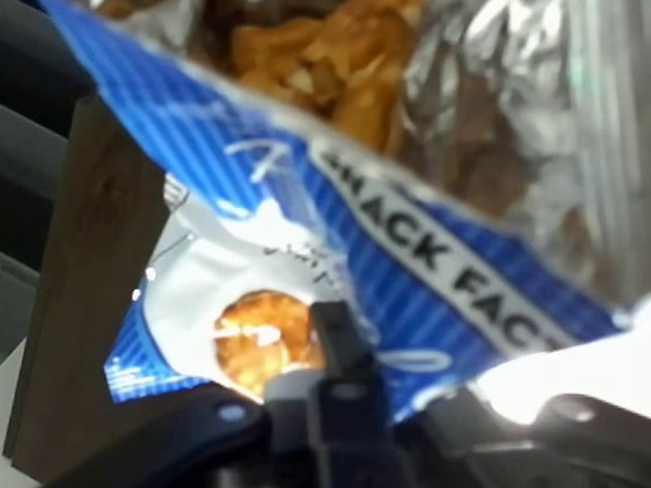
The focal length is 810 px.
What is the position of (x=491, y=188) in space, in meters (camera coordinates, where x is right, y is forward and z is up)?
(0.024, 0.128, 0.008)

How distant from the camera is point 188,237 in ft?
0.524

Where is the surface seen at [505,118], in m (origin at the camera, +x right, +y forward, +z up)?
(0.026, 0.128, 0.019)

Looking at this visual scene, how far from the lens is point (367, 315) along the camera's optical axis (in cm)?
13.2

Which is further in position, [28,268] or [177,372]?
[28,268]

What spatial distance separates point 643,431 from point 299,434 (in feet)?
0.159

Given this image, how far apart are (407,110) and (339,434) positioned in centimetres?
5.3

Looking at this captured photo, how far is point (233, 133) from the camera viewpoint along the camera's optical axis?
0.429 feet

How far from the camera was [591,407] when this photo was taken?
126 mm

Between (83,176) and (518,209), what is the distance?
1009 mm

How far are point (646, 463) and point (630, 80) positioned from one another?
0.171 ft

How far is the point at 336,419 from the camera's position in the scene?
11.8 centimetres

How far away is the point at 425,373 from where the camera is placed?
0.130 meters

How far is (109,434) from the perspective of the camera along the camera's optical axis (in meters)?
1.414

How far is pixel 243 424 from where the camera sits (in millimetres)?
115

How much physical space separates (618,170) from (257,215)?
0.056 m

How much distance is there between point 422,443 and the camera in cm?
12.0

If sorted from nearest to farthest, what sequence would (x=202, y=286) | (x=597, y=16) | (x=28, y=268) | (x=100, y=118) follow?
1. (x=597, y=16)
2. (x=202, y=286)
3. (x=100, y=118)
4. (x=28, y=268)

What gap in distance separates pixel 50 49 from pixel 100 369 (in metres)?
2.202

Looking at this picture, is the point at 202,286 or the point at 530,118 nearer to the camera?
the point at 530,118

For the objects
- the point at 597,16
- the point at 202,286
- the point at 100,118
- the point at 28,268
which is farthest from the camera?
the point at 28,268

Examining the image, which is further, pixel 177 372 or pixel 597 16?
pixel 177 372

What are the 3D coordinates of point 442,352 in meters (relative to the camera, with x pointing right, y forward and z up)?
(0.017, 0.129, -0.017)
